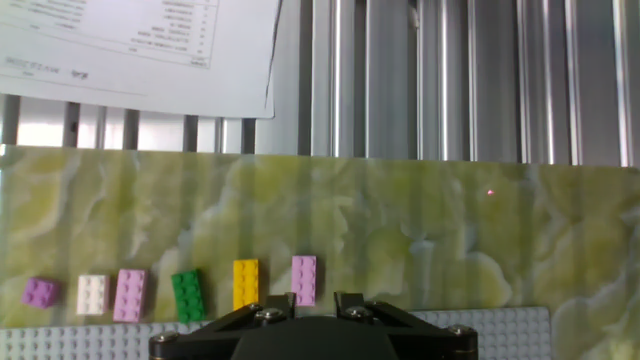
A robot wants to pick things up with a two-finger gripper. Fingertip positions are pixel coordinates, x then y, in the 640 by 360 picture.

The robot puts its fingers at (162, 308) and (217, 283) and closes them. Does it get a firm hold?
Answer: Yes

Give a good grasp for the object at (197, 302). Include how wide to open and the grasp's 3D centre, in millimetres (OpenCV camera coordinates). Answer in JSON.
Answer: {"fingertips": [[160, 304], [220, 289]], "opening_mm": 39, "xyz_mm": [-87, 80, 300]}

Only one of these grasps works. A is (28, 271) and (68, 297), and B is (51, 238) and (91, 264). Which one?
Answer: A

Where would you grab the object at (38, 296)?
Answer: [[34, 331], [53, 251]]

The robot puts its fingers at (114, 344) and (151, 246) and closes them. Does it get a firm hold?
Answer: Yes

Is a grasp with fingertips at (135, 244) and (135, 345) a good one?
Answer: Yes

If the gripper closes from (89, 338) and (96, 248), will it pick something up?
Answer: Yes

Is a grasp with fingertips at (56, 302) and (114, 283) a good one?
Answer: No

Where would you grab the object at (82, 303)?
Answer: [[80, 340], [112, 246]]

